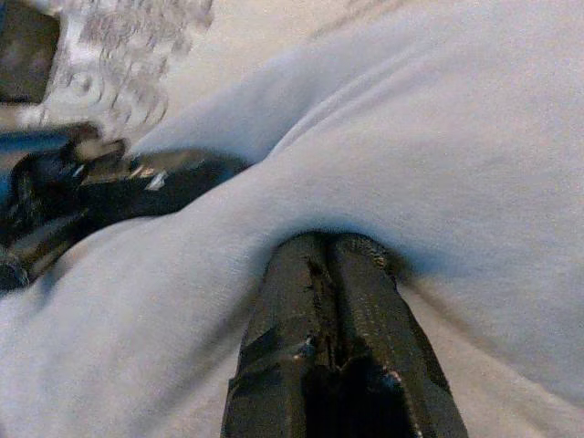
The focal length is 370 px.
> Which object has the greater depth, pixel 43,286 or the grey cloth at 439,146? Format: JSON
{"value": "pixel 43,286"}
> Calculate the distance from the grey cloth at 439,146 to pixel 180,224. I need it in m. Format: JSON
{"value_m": 0.068}
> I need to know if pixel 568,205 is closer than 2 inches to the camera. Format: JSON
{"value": false}
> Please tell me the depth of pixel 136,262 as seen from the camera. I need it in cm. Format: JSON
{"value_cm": 10.4}
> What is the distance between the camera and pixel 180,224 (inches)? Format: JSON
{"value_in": 4.0}
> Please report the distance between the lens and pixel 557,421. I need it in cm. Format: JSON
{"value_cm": 7.0}
